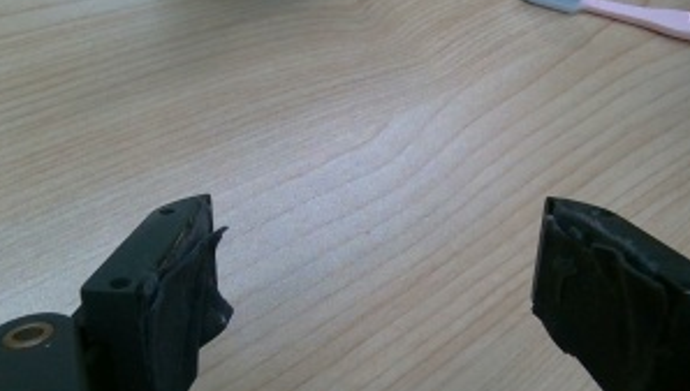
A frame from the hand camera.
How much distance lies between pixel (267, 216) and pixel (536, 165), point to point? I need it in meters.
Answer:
Roughly 0.102 meters.
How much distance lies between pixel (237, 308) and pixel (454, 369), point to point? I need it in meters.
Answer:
Roughly 0.067 meters.
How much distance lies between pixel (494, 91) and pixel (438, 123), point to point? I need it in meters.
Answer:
Roughly 0.030 meters.
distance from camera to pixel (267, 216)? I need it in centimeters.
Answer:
It's 15.3 centimeters away.
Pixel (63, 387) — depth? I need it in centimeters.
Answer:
Maybe 5.6 centimeters.
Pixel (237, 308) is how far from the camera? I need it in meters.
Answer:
0.140 meters or so.
